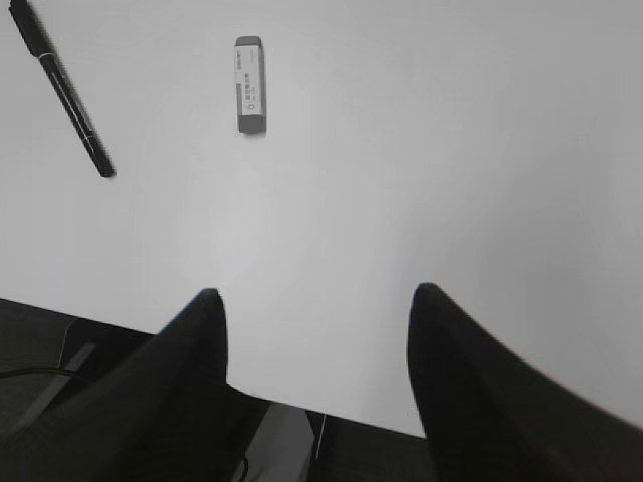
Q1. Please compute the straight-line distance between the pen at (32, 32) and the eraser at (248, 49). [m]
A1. 0.142 meters

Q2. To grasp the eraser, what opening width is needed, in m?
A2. 0.017 meters

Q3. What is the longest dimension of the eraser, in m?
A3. 0.060 meters

